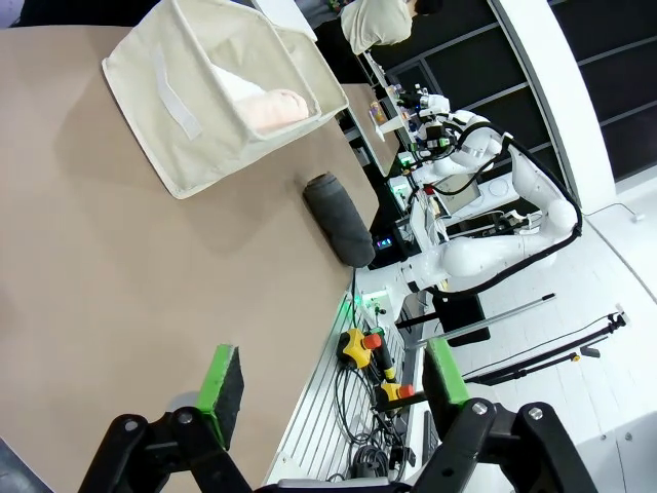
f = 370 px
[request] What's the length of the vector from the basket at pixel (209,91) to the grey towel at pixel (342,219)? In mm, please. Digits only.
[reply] 420
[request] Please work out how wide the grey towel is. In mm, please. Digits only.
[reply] 85
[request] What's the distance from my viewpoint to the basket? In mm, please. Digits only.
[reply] 349
